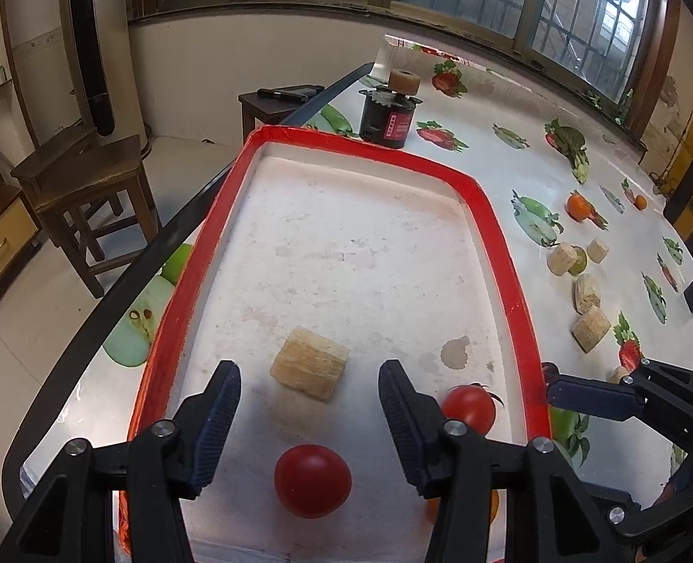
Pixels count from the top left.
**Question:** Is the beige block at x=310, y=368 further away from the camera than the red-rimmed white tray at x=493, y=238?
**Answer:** Nope.

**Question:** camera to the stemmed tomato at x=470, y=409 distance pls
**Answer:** From the lens, the stemmed tomato at x=470, y=409 is about 0.138 meters away.

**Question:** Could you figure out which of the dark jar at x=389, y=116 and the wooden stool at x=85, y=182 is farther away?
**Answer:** When the dark jar at x=389, y=116 and the wooden stool at x=85, y=182 are compared by camera distance, the farther is the wooden stool.

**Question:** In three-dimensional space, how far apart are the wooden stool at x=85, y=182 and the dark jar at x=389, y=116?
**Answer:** The actual distance between the wooden stool at x=85, y=182 and the dark jar at x=389, y=116 is close to 0.869 meters.

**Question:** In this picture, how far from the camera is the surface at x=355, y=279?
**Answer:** The z-distance from the camera to the surface at x=355, y=279 is 0.201 meters.

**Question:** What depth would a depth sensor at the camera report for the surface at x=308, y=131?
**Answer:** In this image, the depth of the surface at x=308, y=131 is roughly 0.243 meters.

